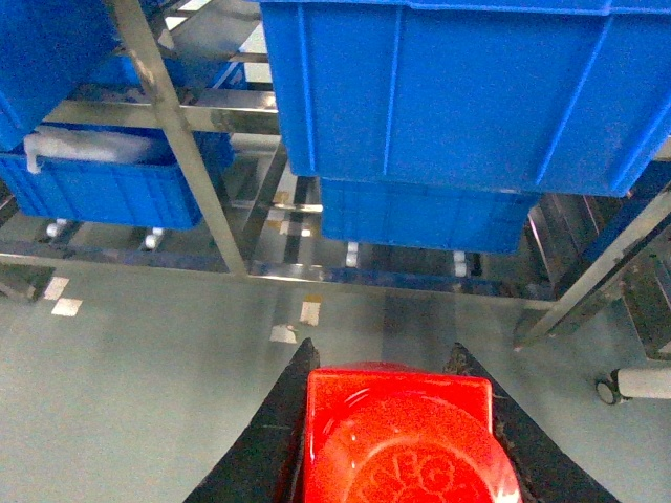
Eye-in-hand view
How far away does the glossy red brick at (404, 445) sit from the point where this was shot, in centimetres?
6.2 centimetres
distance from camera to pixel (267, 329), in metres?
1.076 metres
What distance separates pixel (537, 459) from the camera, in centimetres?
6.3 centimetres
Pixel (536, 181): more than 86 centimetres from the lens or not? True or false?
false
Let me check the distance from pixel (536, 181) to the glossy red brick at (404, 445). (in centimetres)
34.3 centimetres
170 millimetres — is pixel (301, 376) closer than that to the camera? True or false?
true
